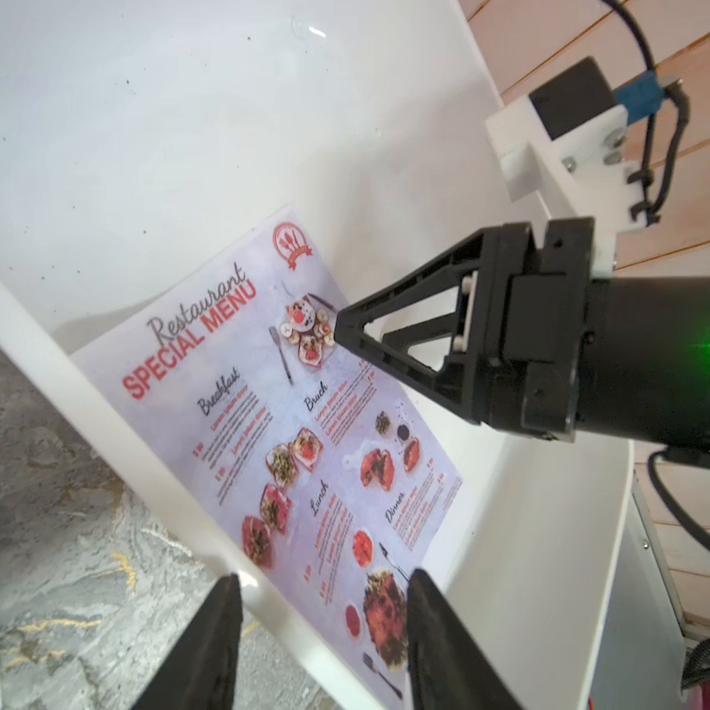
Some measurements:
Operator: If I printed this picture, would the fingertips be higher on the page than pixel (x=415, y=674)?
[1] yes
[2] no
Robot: 1
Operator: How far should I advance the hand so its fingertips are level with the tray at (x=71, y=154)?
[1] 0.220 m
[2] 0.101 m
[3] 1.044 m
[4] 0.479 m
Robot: 2
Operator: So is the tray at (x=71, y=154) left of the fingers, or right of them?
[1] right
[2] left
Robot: 2
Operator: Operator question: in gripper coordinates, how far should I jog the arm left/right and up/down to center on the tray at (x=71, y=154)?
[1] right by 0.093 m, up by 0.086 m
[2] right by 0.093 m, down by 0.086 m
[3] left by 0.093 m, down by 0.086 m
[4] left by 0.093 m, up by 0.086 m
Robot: 4
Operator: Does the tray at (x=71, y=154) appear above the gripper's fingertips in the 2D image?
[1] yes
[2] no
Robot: 1
